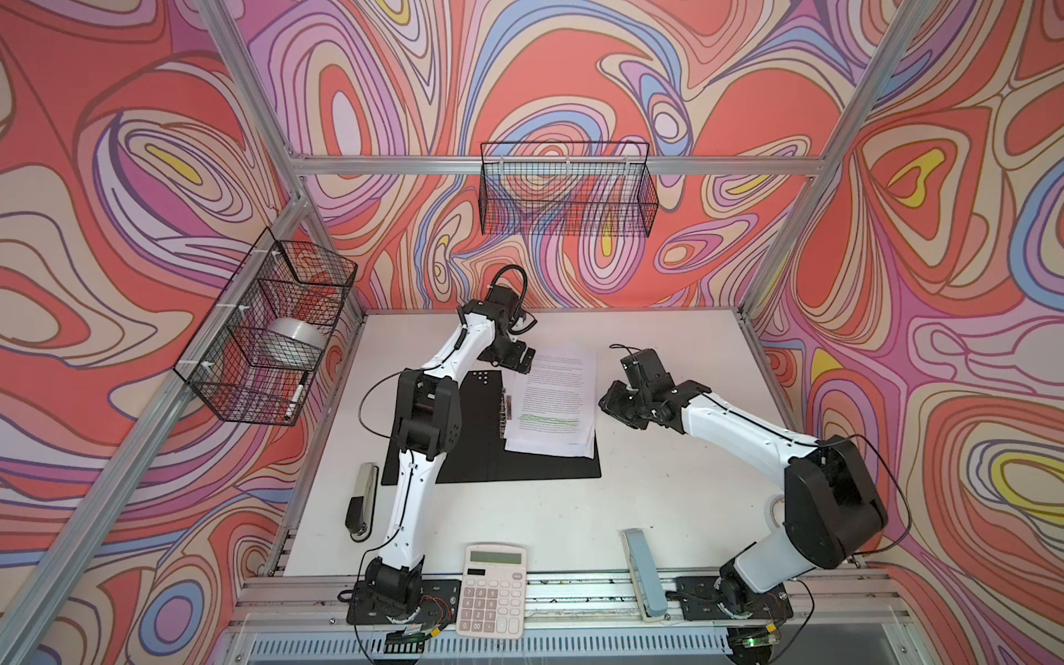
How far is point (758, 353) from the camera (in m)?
1.209
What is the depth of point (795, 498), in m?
0.464
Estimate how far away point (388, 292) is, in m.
1.220
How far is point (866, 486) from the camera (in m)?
0.467
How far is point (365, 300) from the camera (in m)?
1.239
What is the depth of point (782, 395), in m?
1.108
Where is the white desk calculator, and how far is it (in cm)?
(495, 576), 75.5 cm
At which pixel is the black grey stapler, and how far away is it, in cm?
(359, 515), 79.8 cm
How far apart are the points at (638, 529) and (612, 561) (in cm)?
9.1
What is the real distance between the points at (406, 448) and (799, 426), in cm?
96.8
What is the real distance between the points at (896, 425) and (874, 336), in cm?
17.5
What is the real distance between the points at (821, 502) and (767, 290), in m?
0.898
